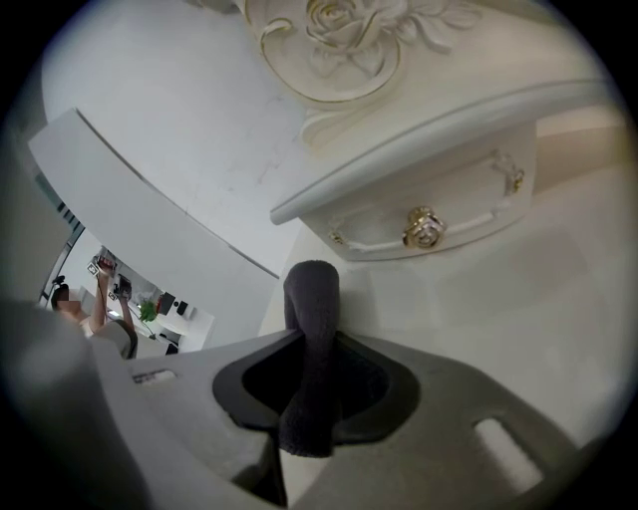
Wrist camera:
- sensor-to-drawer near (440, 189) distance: 6 centimeters
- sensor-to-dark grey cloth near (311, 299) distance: 11 centimeters
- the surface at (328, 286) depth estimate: 11 centimeters
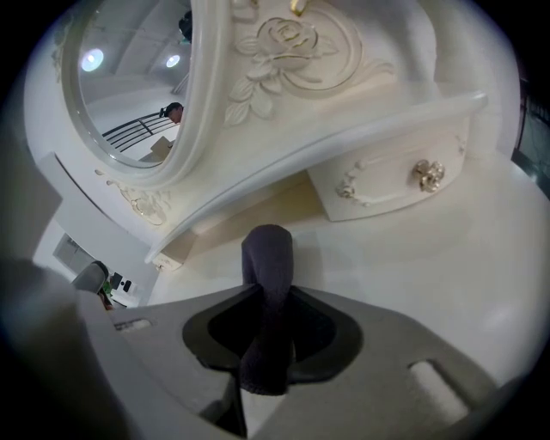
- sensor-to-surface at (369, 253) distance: 10 centimeters
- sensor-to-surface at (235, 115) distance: 15 centimeters
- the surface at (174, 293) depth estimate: 25 centimeters
